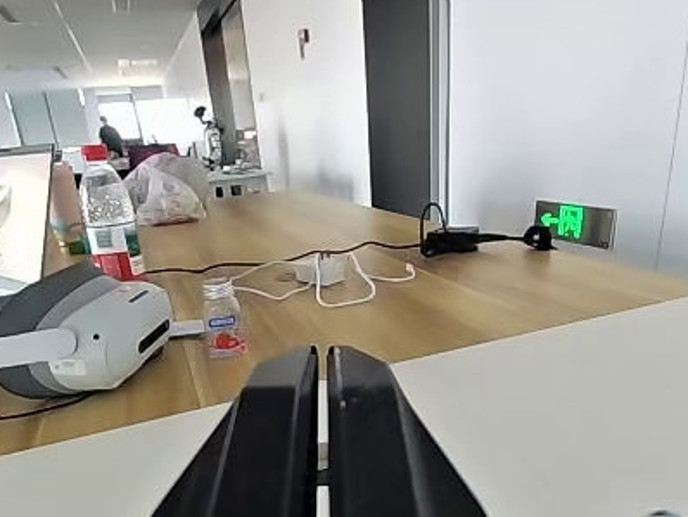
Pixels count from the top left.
Work out which of the spot at pixel 118,317 and the spot at pixel 42,184 is closer to the camera.
spot at pixel 118,317
Check whether the distance from the camera to the spot at pixel 555,440 is below 7.6 inches. (Y/N)
N
Which is nearer to the camera, would you say: the spot at pixel 590,448 or the spot at pixel 116,351?
spot at pixel 590,448
quick check: the spot at pixel 275,301 or the spot at pixel 163,395 closer to cam?
spot at pixel 163,395
